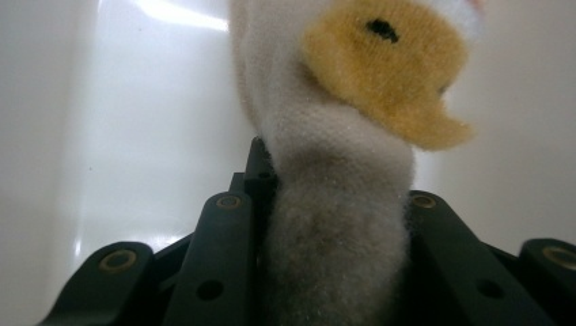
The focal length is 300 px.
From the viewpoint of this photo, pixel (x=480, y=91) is 17.0 centimeters away.
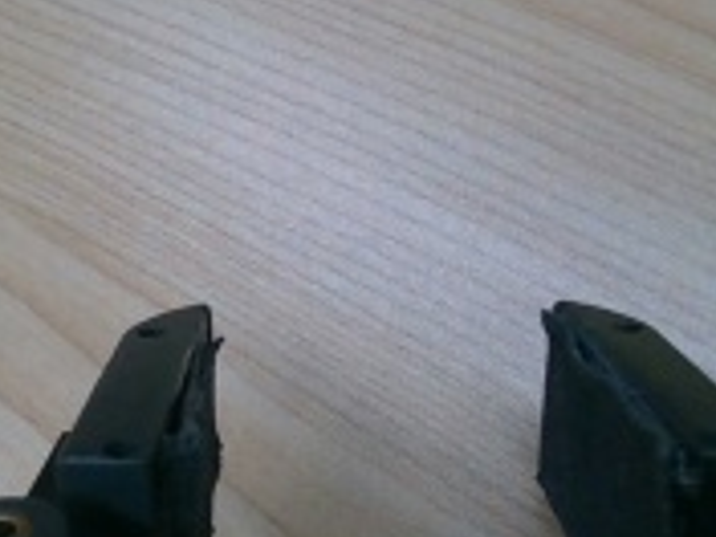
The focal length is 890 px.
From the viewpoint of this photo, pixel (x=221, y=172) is 14.5 centimeters away.
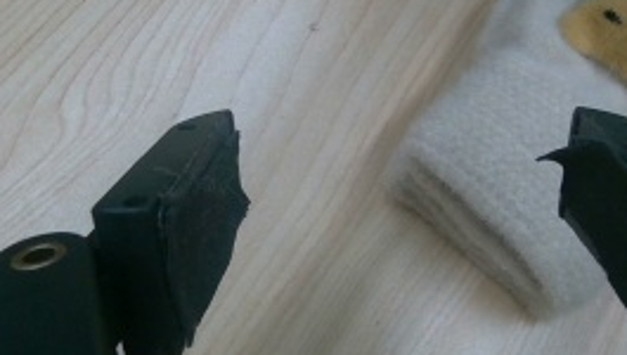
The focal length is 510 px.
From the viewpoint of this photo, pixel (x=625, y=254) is 7.8 centimeters away.
